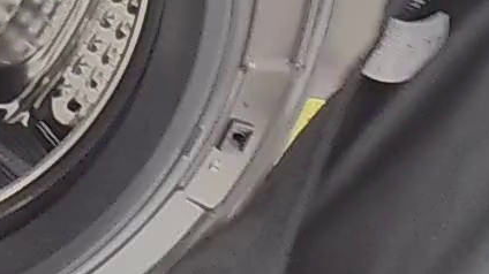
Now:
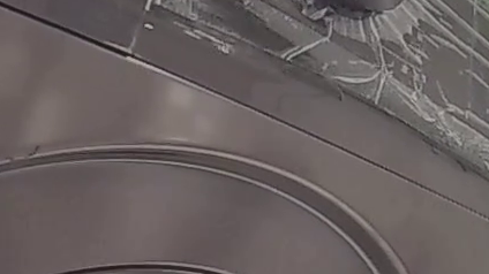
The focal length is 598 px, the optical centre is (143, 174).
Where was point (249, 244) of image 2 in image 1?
out of view
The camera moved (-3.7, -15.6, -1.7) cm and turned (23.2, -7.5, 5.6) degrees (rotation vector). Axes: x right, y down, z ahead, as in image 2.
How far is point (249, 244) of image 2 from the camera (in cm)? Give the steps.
Same point in image 1: out of view, so can't triangulate
Depth ≈ 26.3 cm
